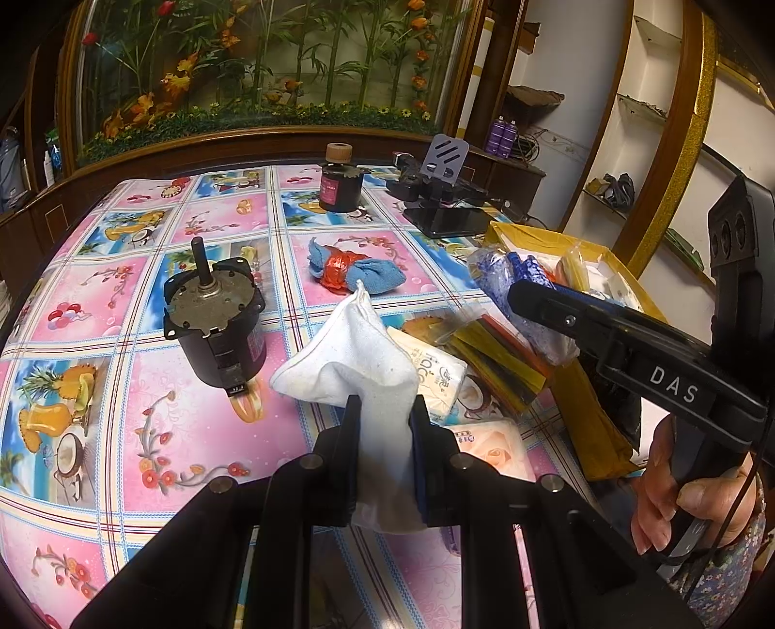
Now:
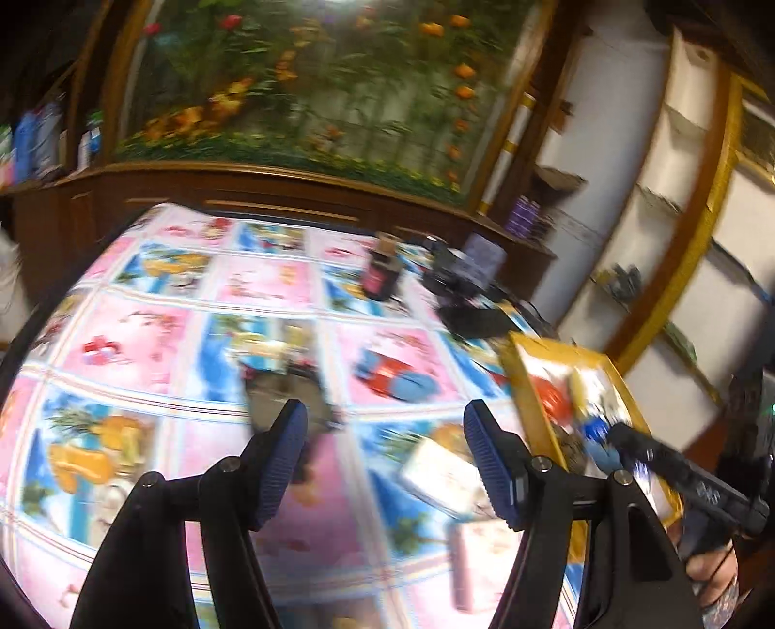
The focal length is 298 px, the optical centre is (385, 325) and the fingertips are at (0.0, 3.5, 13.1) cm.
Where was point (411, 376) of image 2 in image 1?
[371, 264]
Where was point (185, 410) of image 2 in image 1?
[134, 343]
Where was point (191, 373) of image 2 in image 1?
[141, 310]
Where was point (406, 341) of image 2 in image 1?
[370, 242]
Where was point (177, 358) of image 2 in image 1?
[130, 301]
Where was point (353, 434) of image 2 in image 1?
[307, 335]
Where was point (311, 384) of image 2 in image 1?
[241, 277]
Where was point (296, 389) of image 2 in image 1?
[221, 282]
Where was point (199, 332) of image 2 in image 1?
[152, 273]
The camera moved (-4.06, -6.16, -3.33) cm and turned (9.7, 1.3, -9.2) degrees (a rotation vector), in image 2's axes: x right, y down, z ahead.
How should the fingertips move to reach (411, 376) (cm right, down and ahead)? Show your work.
Same point in image 1: (371, 264)
Lens distortion: small
With the camera's turn undone = (371, 264) rotated by (-9.7, -1.3, 9.2) degrees = (370, 313)
Disparity in y = 313 − 376 = -63 px
Pixels from centre = 313 − 325 = -12 px
Depth = (focal length × move down − pixels from centre × move ahead) ÷ disparity = (298 × (-6.16) − (-12) × (-3.33)) ÷ (-63) = (-1835.68 − 39.96) ÷ (-63) = -1875.64 ÷ (-63) = 29.8 cm
Right of the camera = (x − centre x) × depth ÷ focal length = (411 − 385) × 29.8 ÷ 298 = 2.6 cm
Down from the camera = (y − centre y) × depth ÷ focal length = (376 − 325) × 29.8 ÷ 298 = 5.1 cm
Offset = (right, down, depth) − fingertips = (2.6, 5.1, 29.8) − (0.0, 3.5, 13.1) = (2.6, 1.6, 16.7) cm
If I closed now, would that point be between the fingertips? no
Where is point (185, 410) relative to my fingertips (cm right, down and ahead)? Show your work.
Same point in image 1: (134, 343)
Lens distortion: too large to triangulate
Estimated depth ≈ 20.5 cm
Right of the camera ≈ -17.1 cm
Down from the camera ≈ 7.2 cm
Offset = (right, down, depth) − fingertips = (-17.1, 7.2, 20.5) − (0.0, 3.5, 13.1) = (-17.1, 3.7, 7.4) cm
If I closed now, would that point be between the fingertips? no
